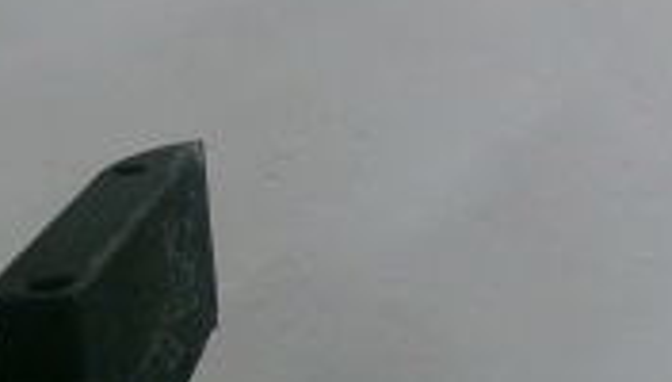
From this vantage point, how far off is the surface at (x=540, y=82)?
Roughly 177 millimetres

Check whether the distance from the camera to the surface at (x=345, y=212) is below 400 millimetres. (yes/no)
Yes

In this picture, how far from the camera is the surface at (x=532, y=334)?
Roughly 152 millimetres

